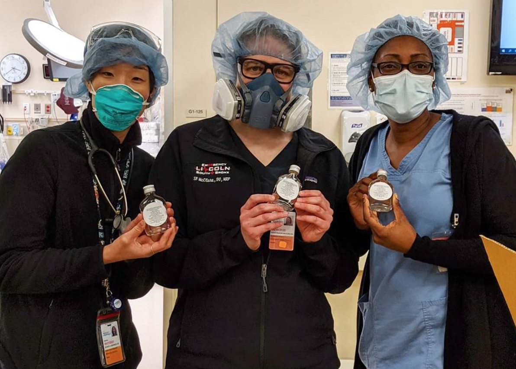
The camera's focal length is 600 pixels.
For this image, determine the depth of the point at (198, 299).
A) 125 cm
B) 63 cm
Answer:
A
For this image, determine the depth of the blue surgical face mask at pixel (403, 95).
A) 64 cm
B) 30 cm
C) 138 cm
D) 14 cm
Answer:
C
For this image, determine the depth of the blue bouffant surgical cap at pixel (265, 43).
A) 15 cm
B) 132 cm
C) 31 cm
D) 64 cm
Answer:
B
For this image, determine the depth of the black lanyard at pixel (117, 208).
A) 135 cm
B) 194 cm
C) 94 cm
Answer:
A
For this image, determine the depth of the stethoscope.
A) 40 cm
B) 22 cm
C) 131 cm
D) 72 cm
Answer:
C
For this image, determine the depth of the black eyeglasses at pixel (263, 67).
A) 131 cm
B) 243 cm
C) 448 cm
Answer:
A
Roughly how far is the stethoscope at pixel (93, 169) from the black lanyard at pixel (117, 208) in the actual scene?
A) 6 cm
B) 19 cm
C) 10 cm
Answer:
C
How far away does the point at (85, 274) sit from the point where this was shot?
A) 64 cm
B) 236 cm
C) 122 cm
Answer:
C
